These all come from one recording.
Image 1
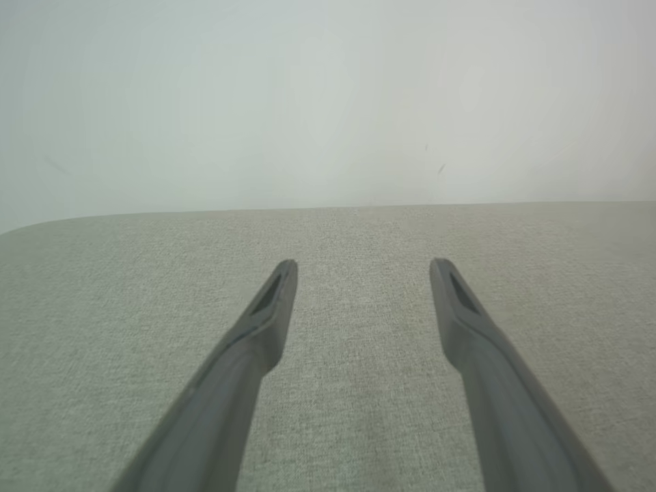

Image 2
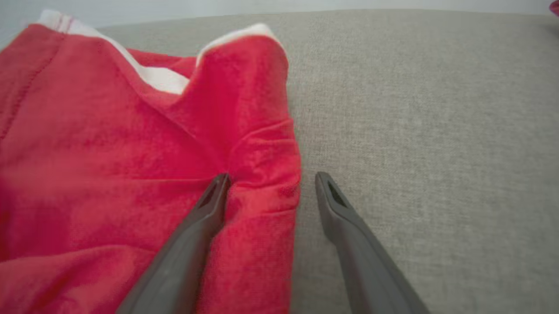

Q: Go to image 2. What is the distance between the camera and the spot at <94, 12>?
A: 484 millimeters.
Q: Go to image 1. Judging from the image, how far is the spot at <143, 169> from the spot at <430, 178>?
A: 449 millimeters.
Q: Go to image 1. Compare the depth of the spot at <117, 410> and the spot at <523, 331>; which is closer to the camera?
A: The spot at <117, 410>.
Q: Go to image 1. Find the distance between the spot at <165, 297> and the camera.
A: 249 millimeters.
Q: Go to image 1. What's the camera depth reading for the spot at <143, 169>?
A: 514 millimeters.
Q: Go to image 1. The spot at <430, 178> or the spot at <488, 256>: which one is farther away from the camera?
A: The spot at <430, 178>.
